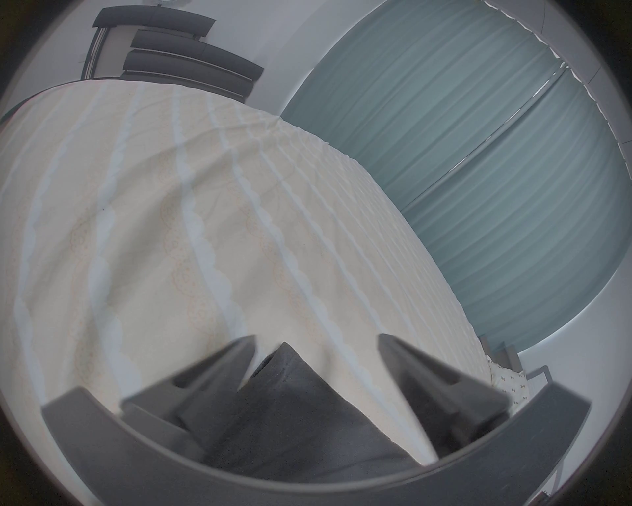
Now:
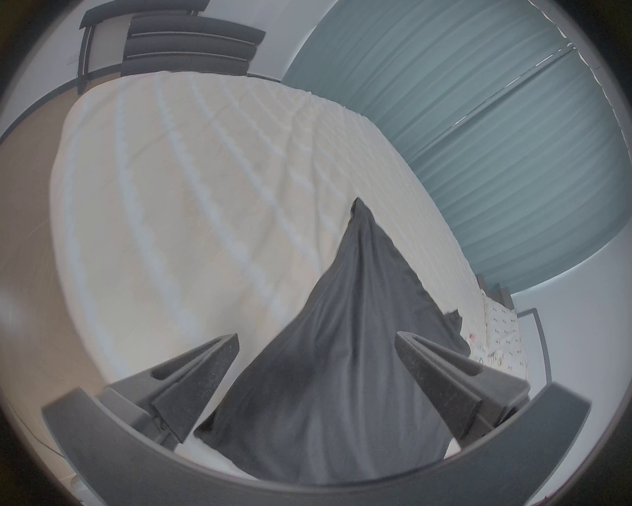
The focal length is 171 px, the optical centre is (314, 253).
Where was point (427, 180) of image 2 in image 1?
[424, 230]
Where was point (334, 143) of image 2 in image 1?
[283, 172]
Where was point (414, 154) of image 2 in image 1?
[410, 202]
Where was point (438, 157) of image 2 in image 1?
[437, 205]
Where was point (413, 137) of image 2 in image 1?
[409, 184]
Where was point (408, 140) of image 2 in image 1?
[404, 187]
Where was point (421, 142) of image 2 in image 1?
[417, 189]
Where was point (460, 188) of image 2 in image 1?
[462, 239]
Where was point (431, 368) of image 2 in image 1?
on the gripper
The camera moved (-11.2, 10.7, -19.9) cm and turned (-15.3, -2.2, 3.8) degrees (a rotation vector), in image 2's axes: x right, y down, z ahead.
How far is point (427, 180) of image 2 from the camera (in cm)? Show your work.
Same point in image 1: (424, 230)
Lens distortion: too large to triangulate
Depth ≈ 122.1 cm
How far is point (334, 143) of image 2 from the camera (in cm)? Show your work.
Same point in image 1: (283, 172)
Lens distortion: too large to triangulate
Depth ≈ 43.2 cm
